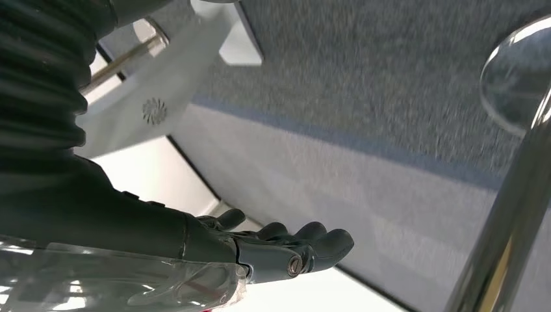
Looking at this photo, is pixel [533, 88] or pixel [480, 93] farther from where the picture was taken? pixel [480, 93]
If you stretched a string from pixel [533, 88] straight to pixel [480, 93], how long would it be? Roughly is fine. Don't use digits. thirteen centimetres
